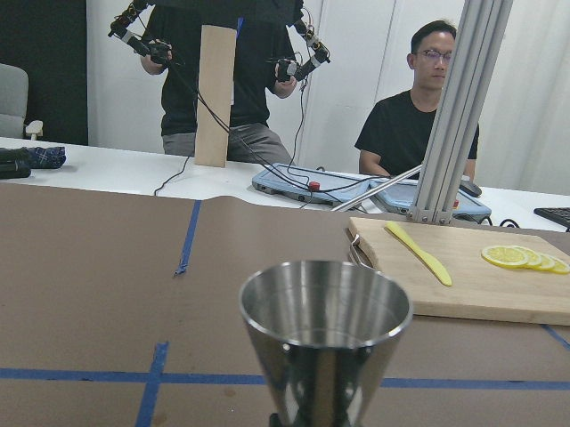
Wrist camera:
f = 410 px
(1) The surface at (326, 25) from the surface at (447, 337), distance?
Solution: approx. 2.32 m
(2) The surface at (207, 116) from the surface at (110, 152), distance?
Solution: approx. 0.33 m
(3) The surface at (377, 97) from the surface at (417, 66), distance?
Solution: approx. 0.91 m
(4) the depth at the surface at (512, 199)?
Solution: approx. 1.37 m
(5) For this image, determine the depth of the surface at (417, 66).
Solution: approx. 1.65 m
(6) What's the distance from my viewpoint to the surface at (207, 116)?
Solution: approx. 1.21 m
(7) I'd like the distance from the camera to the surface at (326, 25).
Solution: approx. 2.38 m
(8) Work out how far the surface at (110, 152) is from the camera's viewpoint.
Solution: approx. 1.27 m
